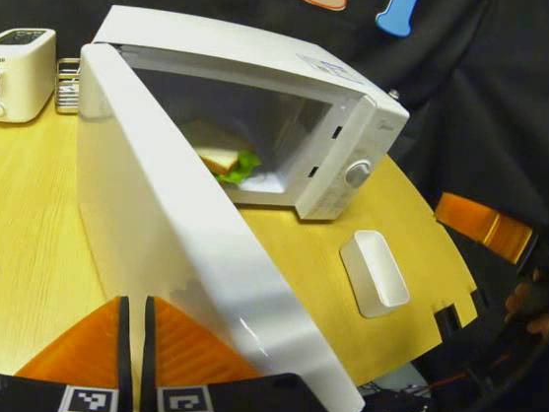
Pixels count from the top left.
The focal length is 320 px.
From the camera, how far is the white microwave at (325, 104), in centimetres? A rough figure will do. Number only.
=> 40
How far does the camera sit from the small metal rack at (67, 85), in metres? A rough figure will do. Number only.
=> 0.46
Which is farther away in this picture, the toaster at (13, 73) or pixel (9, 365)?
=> toaster at (13, 73)
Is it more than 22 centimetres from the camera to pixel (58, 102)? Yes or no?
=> Yes
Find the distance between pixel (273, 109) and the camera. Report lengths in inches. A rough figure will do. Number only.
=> 20
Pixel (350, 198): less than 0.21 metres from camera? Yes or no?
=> No
